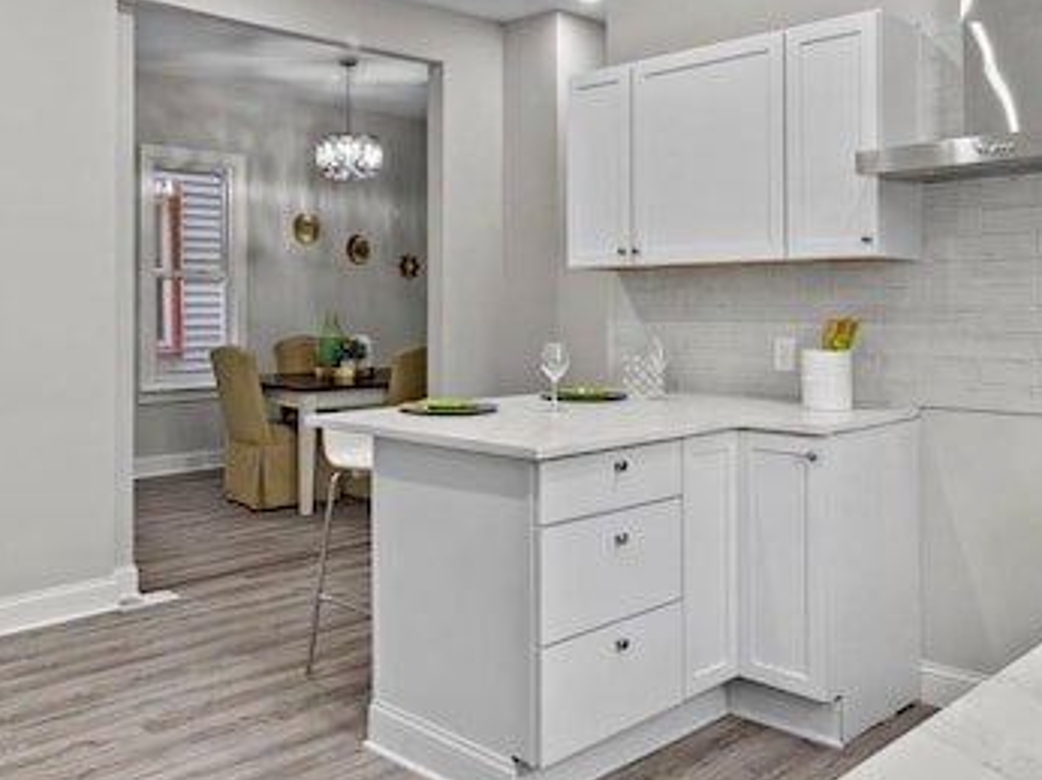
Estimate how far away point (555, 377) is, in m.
3.393
